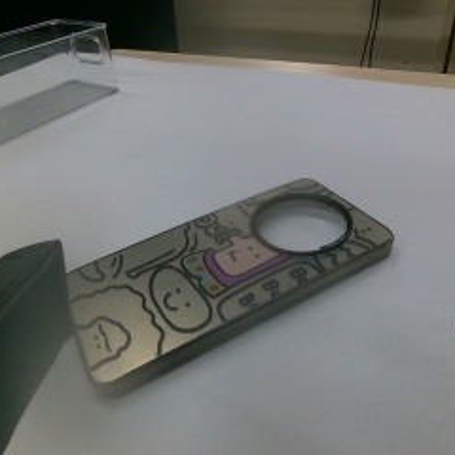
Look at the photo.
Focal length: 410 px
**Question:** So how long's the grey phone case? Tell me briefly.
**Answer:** It's 16.6 centimetres long.

